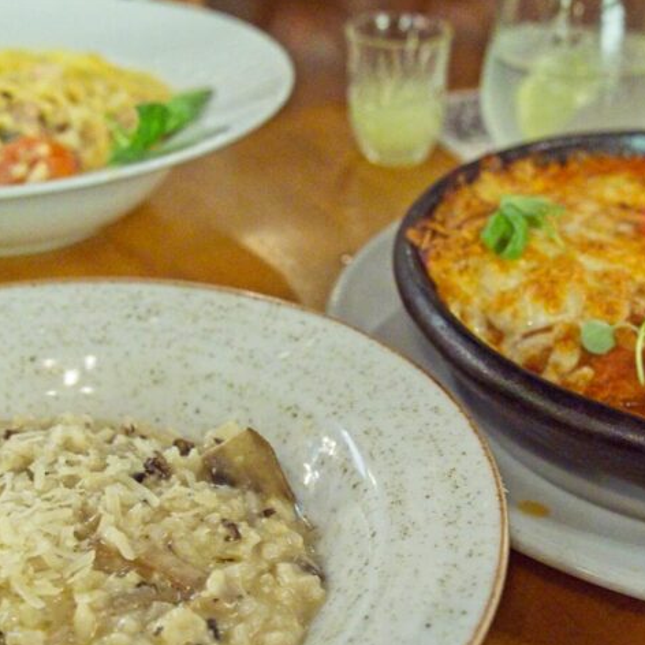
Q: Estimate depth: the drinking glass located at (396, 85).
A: roughly 622mm
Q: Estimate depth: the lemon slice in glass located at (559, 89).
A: roughly 623mm
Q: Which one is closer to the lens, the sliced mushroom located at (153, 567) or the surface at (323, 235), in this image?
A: the sliced mushroom located at (153, 567)
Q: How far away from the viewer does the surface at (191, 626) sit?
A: roughly 352mm
